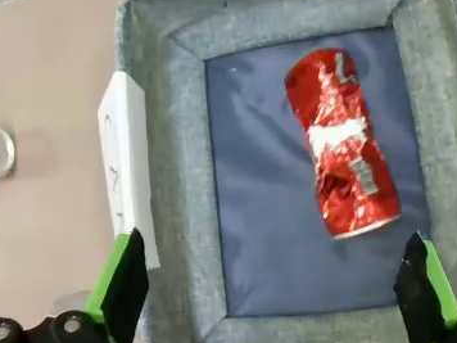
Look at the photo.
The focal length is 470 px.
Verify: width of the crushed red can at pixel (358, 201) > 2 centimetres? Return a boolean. true
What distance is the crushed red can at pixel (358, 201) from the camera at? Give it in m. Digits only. 0.292
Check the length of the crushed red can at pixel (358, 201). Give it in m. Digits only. 0.126
